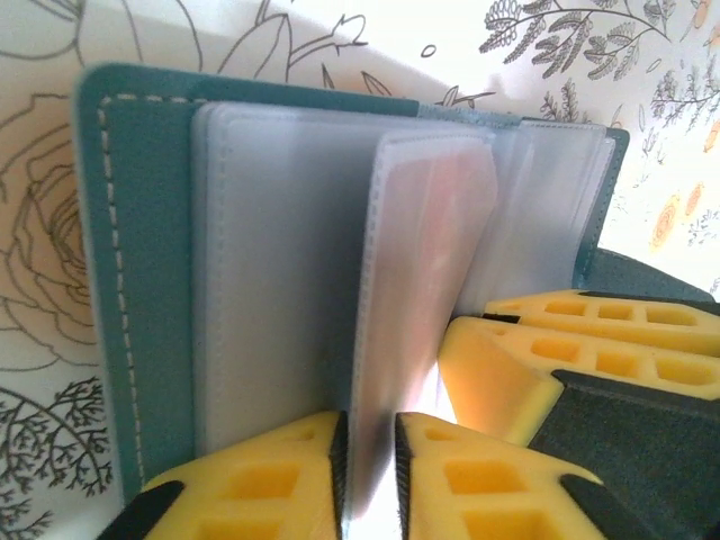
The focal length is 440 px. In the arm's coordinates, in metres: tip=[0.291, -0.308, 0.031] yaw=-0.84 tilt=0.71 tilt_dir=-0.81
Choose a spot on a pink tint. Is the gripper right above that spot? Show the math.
Pink tint: pixel (450, 215)
Going straight down, the gripper lands at: (372, 431)
Offset right in the image ≈ 0.028 m
Offset up in the image ≈ 0.040 m
Image right, in the arm's axes = (cos(yaw), sin(yaw)) = (cos(-0.84), sin(-0.84)) = (0.667, -0.745)
Image up, in the arm's axes = (-sin(yaw), cos(yaw)) = (0.745, 0.667)
Move = offset right × image right + offset up × image up = 0.028 × (0.667, -0.745) + 0.040 × (0.745, 0.667) = (0.048, 0.006) m
New position = tip + move = (0.291, -0.308) + (0.048, 0.006) = (0.339, -0.302) m
Length of the move = √(0.048² + 0.006²) = 0.048 m
Lined up (within 0.02 m)? 0.048 ≥ 0.02, so no
